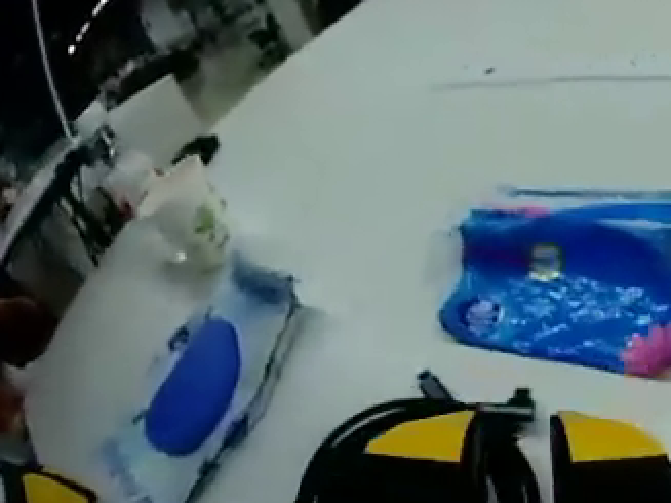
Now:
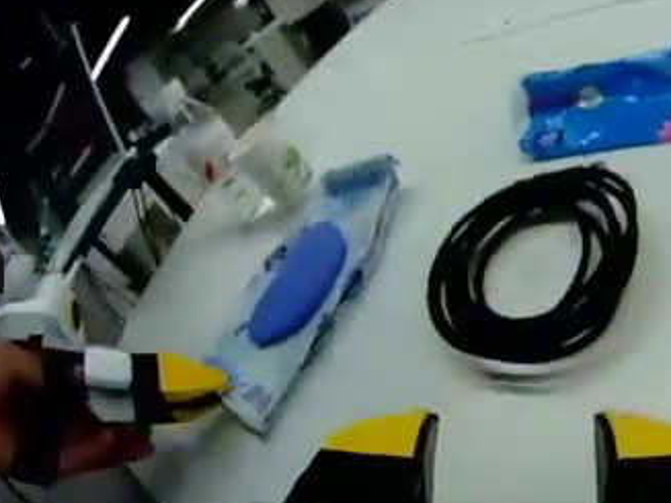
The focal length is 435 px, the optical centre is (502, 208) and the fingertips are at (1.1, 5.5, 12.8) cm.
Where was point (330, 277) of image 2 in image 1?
[221, 401]
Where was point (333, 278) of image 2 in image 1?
[223, 405]
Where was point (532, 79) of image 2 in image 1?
[471, 222]
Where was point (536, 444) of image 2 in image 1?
out of view
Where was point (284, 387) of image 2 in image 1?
out of view
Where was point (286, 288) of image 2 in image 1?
[182, 390]
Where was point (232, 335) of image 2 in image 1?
[131, 422]
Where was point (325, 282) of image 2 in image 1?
[217, 404]
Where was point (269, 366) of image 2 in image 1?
[163, 476]
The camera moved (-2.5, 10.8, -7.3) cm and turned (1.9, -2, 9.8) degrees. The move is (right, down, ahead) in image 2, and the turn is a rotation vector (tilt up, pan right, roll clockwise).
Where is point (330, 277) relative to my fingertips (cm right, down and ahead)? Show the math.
Match in image 1: (221, 401)
Lens distortion: too large to triangulate
Estimated depth: about 27.8 cm
Right of the camera: about -11.8 cm
Down from the camera: about 4.7 cm
From the fingertips = (right, down, depth) - fingertips = (-11.8, 4.7, 27.8) - (1.1, 5.5, 12.8) = (-12.9, -0.8, 15.0) cm
Between the fingers? no
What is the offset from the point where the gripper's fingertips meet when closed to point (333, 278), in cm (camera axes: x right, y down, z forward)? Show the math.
Match in image 1: (223, 405)
Lens distortion: too large to triangulate
Estimated depth: about 27.8 cm
Right of the camera: about -11.5 cm
Down from the camera: about 4.8 cm
From the fingertips = (right, down, depth) - fingertips = (-11.5, 4.8, 27.8) - (1.1, 5.5, 12.8) = (-12.6, -0.7, 15.0) cm
Between the fingers? no
